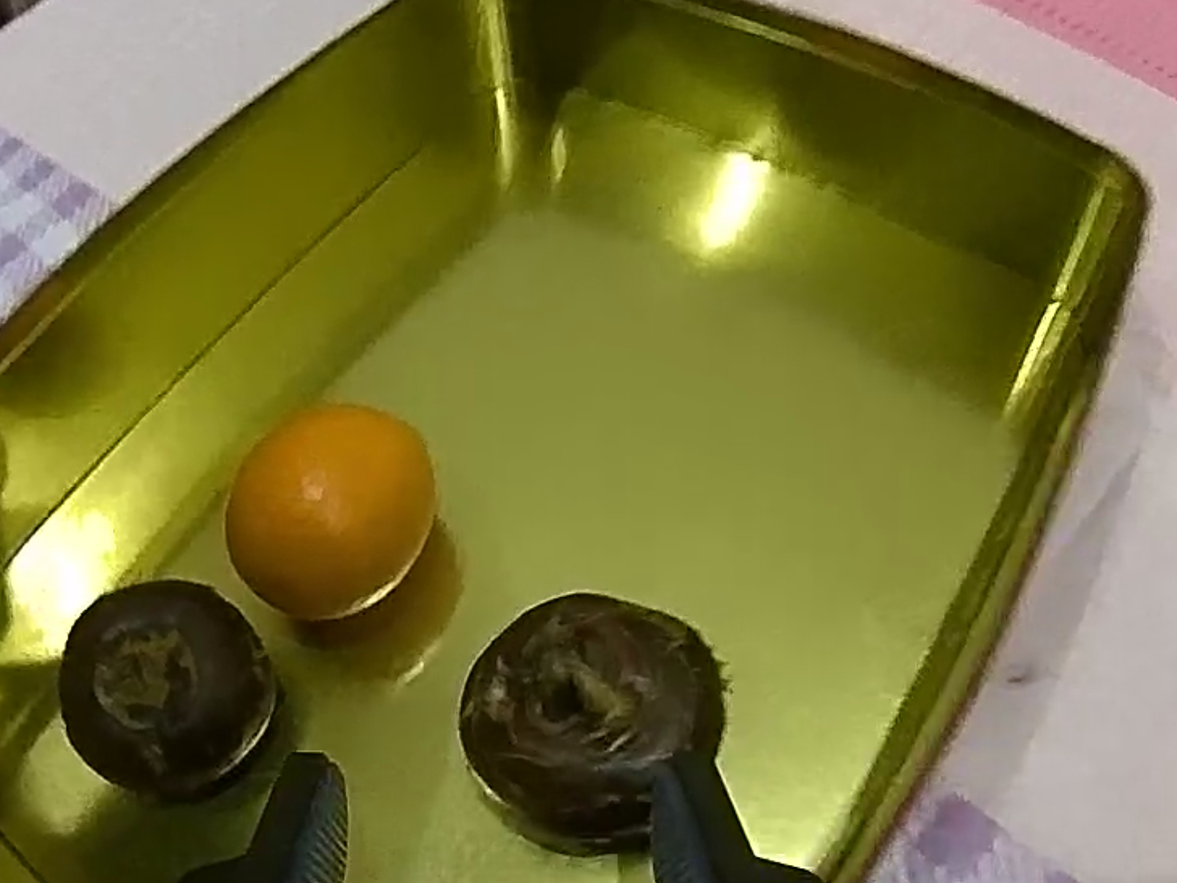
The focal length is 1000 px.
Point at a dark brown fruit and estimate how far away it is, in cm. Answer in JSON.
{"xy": [568, 718], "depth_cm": 14.7}
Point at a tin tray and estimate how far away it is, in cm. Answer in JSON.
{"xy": [739, 309], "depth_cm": 21.2}
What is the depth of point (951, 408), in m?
0.193
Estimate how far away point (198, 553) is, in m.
0.198
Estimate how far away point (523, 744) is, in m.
0.148
